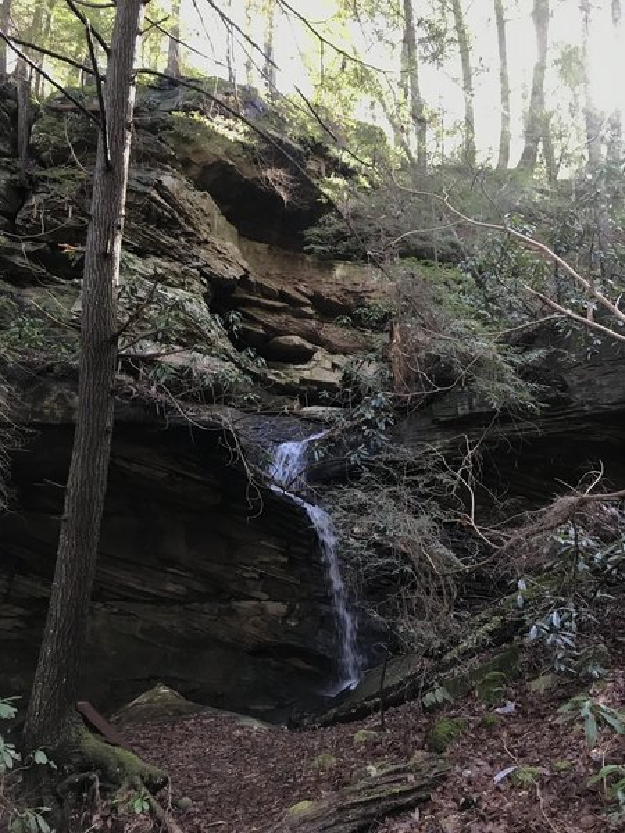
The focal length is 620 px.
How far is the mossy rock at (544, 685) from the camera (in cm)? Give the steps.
Endpoints: (528, 691), (556, 675)
Actual span ≈ 26.8 cm
Span in pixels = √((556 − 528)² + (691 − 675)²) = 32 px
Depth = focal length × actual span / span in pixels = 620 × 26.8 / 32 = 519.2 cm
